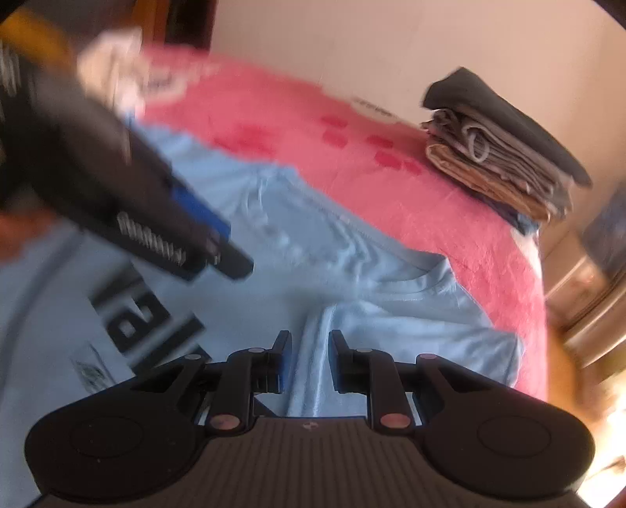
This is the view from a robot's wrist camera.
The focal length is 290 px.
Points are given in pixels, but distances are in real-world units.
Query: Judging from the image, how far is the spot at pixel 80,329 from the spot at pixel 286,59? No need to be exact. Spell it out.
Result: one hundred fifty-three centimetres
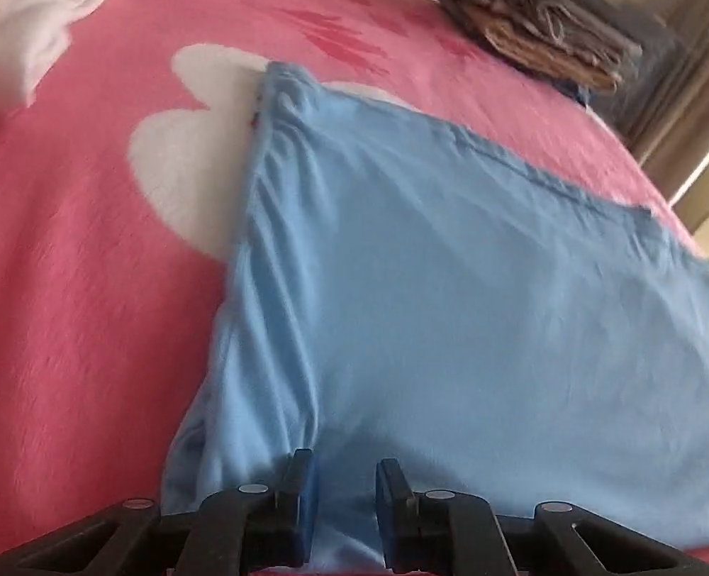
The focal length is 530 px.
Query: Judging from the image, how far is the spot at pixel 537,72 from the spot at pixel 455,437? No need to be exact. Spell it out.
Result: sixty-two centimetres
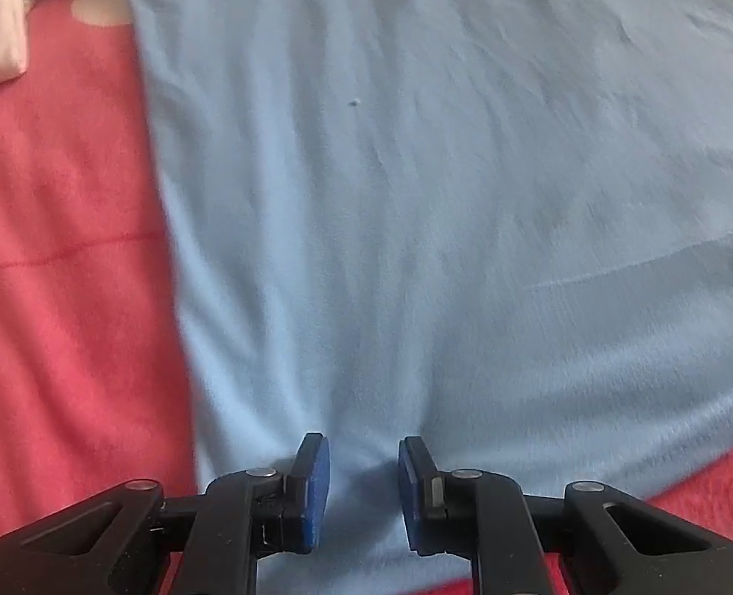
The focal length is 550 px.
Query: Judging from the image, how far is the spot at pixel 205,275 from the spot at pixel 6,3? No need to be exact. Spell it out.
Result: twenty-four centimetres
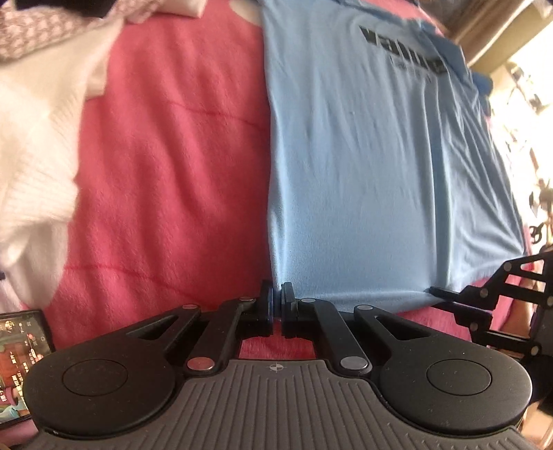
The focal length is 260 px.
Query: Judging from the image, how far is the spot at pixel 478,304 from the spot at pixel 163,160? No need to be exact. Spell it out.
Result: twenty-eight centimetres
